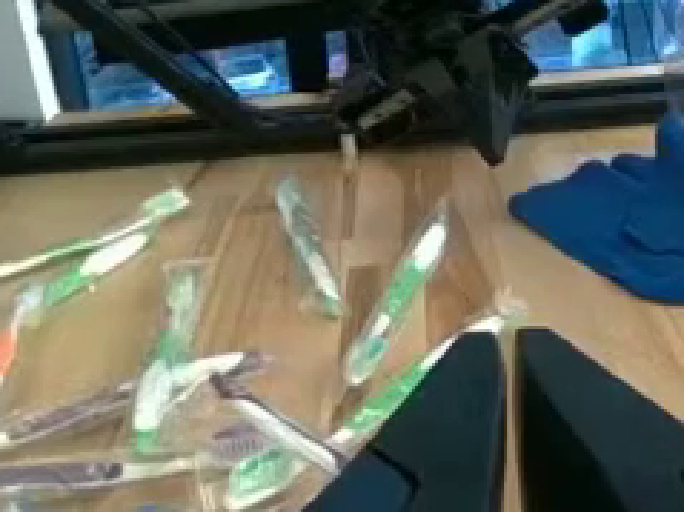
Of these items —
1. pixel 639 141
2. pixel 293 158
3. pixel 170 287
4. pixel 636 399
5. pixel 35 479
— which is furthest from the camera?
pixel 293 158

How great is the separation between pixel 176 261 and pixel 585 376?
0.509m

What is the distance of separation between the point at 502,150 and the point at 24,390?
28.9 centimetres

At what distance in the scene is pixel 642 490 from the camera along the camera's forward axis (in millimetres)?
65

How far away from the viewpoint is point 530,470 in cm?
9.1

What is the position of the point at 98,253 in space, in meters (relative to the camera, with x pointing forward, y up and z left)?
(0.586, 0.003, 0.147)

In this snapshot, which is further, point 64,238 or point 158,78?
point 158,78

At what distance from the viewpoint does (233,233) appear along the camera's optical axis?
0.611 m

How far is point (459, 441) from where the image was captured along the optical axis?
0.074 metres

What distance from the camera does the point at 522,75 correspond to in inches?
22.35

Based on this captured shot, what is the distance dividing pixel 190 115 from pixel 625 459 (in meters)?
0.769

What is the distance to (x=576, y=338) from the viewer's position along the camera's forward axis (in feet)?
1.453

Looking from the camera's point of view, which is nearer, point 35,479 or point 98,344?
point 35,479

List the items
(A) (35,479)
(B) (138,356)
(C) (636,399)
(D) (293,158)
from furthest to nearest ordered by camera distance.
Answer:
1. (D) (293,158)
2. (B) (138,356)
3. (A) (35,479)
4. (C) (636,399)

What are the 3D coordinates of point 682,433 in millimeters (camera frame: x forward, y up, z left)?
(75, -15, -28)

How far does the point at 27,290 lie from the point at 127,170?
0.220 meters

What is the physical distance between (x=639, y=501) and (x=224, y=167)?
0.686 meters

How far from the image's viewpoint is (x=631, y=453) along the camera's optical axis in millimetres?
72

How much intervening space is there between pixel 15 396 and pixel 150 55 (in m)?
0.350

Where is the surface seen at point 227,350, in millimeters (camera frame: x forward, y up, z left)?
(475, -46, 56)

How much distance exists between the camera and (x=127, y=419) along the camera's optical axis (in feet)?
1.377

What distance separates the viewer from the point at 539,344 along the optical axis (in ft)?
0.326

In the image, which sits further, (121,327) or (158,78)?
(158,78)
